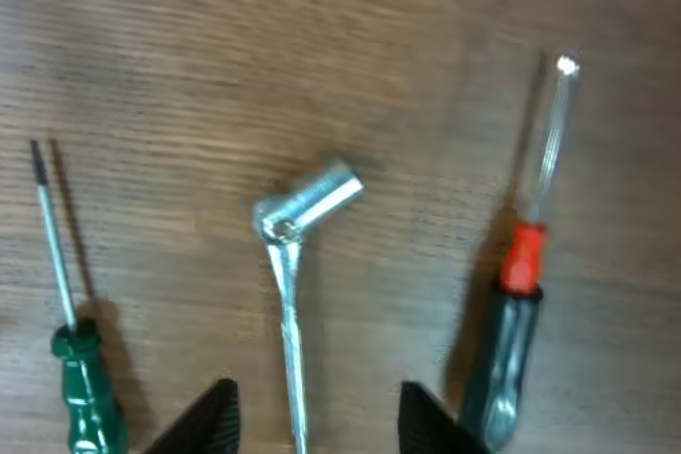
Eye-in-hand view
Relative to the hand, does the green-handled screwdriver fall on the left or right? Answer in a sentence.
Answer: With respect to the fingers, the green-handled screwdriver is located on the left.
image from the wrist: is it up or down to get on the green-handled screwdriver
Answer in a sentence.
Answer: To point right at the green-handled screwdriver, the image-frame shift for the gripper is down.
